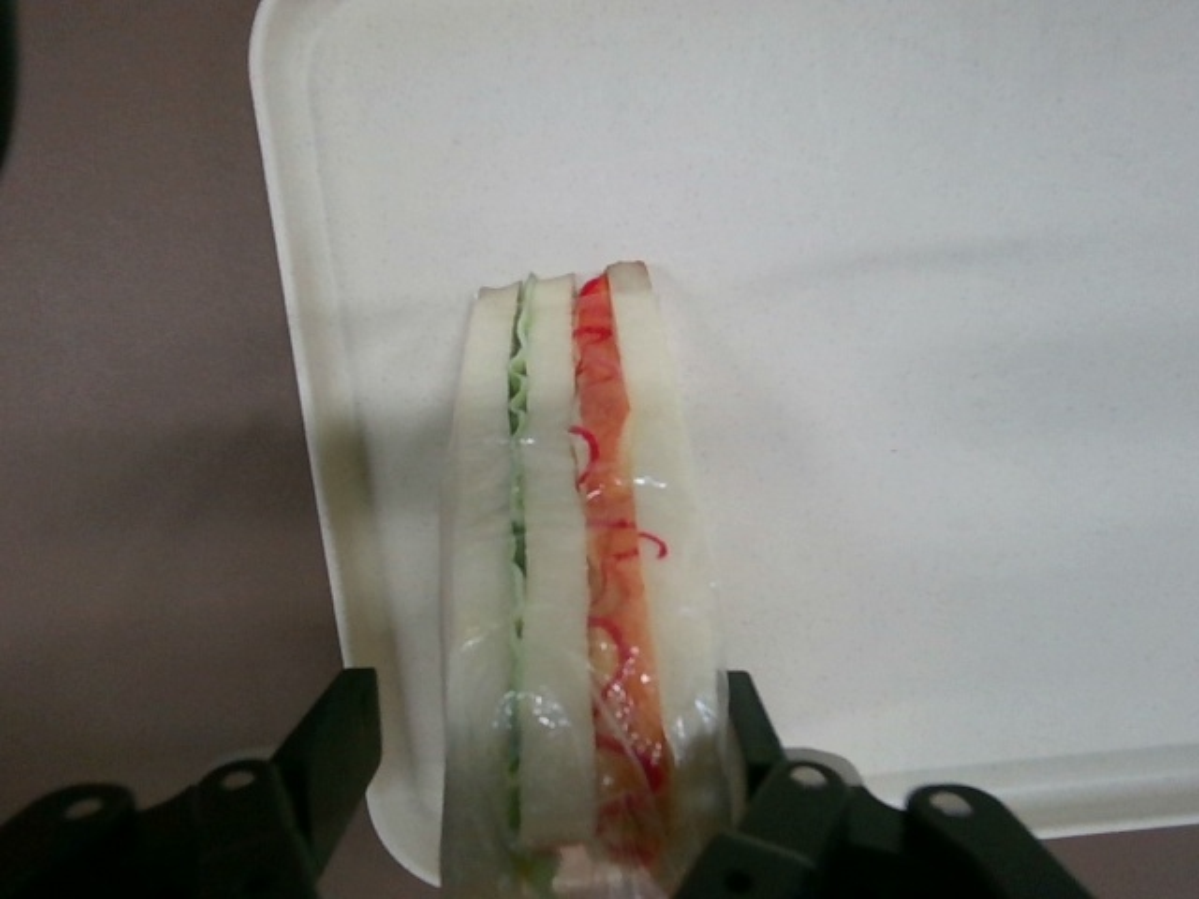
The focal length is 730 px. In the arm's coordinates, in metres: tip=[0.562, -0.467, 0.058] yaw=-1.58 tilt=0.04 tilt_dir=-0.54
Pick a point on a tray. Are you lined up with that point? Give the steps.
Tray: pixel (909, 220)
Going straight down, the gripper lands at: (550, 691)
Gap right in the image: about 0.099 m
Gap up in the image: about 0.112 m
Image right, in the arm's axes = (cos(yaw), sin(yaw)) = (cos(-1.58), sin(-1.58)) = (-0.009, -1.000)
Image up, in the arm's axes = (-sin(yaw), cos(yaw)) = (1.000, -0.009)
Move = gap right * image right + gap up * image up = 0.099 * (-0.009, -1.000) + 0.112 * (1.000, -0.009) = (0.111, -0.100) m
Goal = tip + move = (0.562, -0.467) + (0.111, -0.100) = (0.673, -0.567) m
Length of the move = sqrt(0.111^2 + (-0.100)^2) = 0.149 m
Lined up (within 0.02 m)? 0.149 >= 0.02, so no
